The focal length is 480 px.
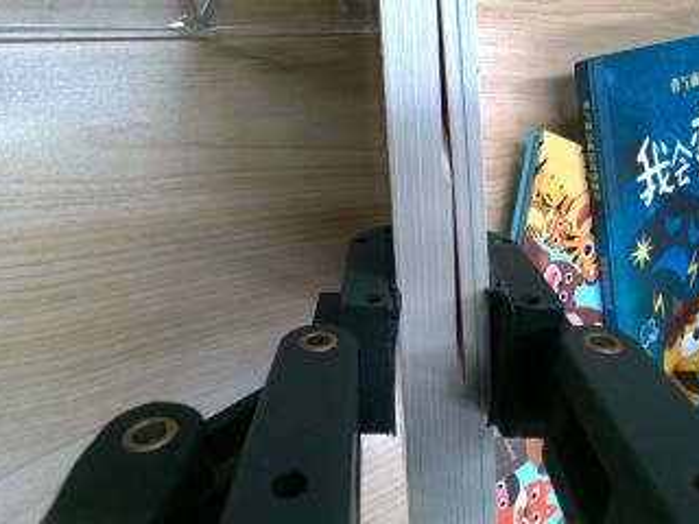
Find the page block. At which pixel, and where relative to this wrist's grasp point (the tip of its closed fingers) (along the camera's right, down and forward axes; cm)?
[433, 271], offset (-0.2, 0.0, -2.3)

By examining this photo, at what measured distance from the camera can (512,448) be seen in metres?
0.223

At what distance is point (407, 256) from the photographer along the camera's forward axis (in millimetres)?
87

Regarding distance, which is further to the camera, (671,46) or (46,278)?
(671,46)

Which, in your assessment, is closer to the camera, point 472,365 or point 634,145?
point 472,365

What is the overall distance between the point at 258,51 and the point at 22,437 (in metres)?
0.148

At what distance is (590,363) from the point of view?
66 mm

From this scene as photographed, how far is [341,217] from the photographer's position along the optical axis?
0.628 ft

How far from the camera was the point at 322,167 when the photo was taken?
0.186m

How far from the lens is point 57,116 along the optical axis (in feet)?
0.484

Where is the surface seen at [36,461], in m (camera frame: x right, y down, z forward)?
(-0.099, 0.063, 0.156)

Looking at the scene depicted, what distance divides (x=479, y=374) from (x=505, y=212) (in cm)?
15.8

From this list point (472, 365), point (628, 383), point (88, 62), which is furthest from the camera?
point (88, 62)

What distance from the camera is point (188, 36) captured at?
160 millimetres

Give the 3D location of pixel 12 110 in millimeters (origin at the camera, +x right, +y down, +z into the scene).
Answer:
(-97, -44, 143)

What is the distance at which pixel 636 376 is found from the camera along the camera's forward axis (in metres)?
0.063

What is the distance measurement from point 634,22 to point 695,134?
72mm
